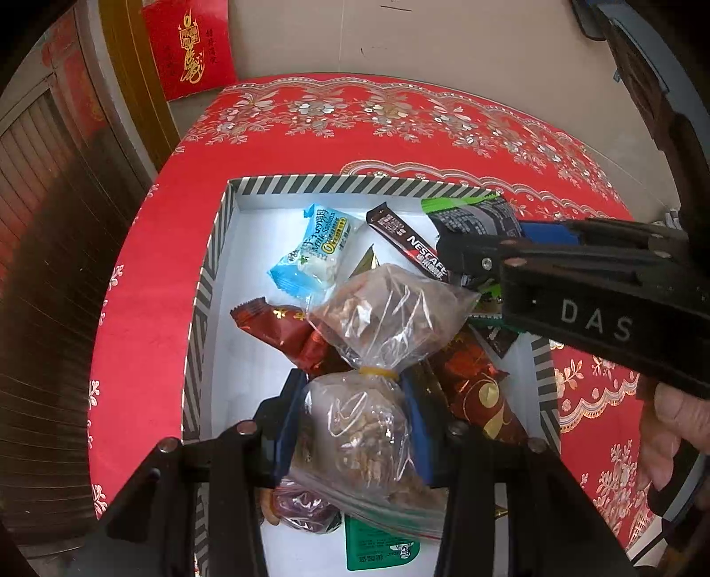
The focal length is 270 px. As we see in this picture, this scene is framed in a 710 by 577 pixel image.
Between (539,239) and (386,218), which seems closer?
(539,239)

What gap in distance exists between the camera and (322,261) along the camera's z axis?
0.171 meters

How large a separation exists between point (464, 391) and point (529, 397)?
0.072 m

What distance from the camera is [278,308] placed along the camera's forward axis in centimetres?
14.4

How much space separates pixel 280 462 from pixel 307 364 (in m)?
0.067

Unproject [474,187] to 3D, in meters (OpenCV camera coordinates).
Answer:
(0.104, -0.099, 0.198)

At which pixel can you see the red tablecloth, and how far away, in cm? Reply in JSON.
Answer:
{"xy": [147, 311], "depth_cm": 17.2}

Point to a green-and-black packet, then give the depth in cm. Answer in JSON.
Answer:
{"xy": [471, 218], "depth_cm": 12.0}

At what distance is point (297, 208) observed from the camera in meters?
0.211

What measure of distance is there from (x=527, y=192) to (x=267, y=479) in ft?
1.222

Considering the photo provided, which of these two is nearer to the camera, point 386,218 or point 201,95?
point 386,218

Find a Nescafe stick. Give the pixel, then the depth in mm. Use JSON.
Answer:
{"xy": [408, 244], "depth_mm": 195}

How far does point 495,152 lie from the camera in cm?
29.7

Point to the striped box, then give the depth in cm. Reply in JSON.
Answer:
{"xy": [209, 284], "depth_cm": 15.8}

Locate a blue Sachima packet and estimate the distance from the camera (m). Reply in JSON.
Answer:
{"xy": [317, 255], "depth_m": 0.172}

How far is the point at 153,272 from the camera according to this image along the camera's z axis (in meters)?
0.185

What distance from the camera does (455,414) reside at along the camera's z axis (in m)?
0.132

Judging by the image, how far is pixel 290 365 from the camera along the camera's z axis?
165 millimetres

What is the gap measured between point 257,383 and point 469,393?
0.417ft

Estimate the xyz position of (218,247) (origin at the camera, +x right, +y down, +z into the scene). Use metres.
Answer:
(-0.091, -0.040, 0.169)

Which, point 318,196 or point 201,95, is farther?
point 201,95

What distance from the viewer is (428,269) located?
18.8 cm
